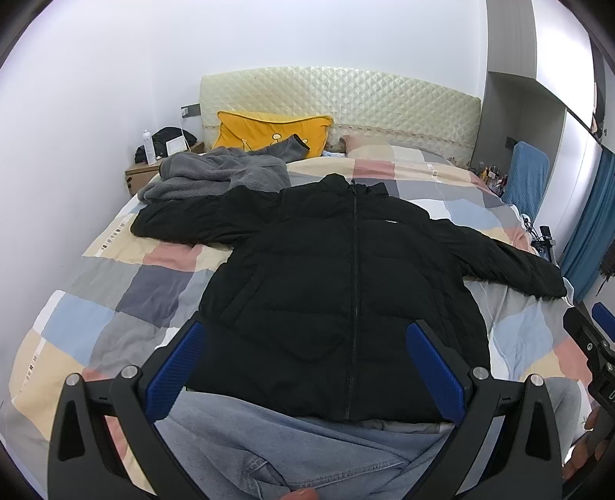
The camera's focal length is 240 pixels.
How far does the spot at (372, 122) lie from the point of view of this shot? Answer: about 116.5 cm
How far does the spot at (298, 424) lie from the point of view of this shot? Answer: about 23.4 cm
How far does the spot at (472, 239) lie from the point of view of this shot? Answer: about 53.4 cm
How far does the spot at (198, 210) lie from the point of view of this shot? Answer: about 61.4 cm
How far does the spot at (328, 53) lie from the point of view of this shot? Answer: about 99.6 cm
